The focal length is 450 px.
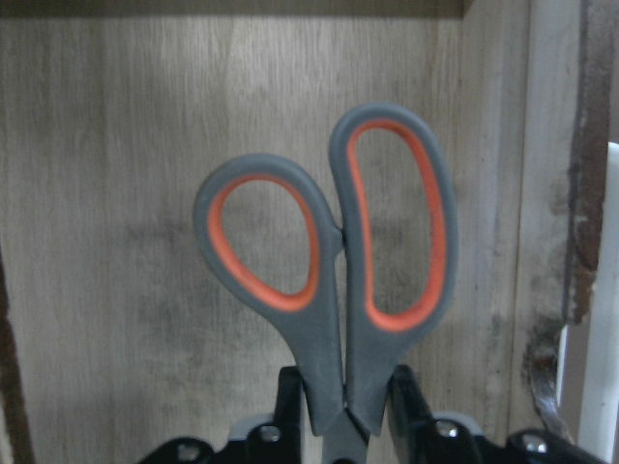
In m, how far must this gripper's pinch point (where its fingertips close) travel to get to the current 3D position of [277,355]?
0.055

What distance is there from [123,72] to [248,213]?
0.078 metres

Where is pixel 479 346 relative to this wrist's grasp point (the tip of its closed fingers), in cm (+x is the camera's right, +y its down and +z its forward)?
(5.7, -1.1, 2.4)

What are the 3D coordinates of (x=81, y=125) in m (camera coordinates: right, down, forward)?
(-0.097, -0.046, 0.189)

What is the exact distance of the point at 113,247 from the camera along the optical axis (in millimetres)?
197

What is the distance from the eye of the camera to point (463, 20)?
0.190m

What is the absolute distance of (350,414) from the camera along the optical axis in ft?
0.482

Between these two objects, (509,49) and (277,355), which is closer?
(509,49)

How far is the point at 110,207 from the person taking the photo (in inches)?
7.66

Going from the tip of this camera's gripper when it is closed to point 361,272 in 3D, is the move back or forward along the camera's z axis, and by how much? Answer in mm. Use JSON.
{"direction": "back", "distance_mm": 20}

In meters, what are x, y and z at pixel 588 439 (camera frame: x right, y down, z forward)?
(0.118, 0.088, 0.190)

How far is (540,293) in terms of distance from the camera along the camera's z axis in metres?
0.158

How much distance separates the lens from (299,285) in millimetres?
204

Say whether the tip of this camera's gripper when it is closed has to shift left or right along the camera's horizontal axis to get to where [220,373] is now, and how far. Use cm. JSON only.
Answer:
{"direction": "left", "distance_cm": 5.4}

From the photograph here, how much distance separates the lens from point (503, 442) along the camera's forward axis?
0.176m

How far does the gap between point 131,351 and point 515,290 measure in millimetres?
166

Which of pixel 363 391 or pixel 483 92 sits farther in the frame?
pixel 483 92

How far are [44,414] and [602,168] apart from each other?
24.8 centimetres

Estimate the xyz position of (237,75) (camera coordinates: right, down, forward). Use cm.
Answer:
(-3.1, -6.6, 18.9)

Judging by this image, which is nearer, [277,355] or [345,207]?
[345,207]

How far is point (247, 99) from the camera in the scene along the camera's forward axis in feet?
0.625

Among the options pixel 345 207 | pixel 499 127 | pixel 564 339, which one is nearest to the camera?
pixel 345 207

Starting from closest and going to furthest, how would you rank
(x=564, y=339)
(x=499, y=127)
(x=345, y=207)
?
(x=345, y=207), (x=564, y=339), (x=499, y=127)

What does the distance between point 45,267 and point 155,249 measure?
0.048 m

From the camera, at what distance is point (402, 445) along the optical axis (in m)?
0.133

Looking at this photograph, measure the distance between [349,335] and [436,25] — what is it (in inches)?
5.35

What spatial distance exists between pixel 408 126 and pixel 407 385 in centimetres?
8.1
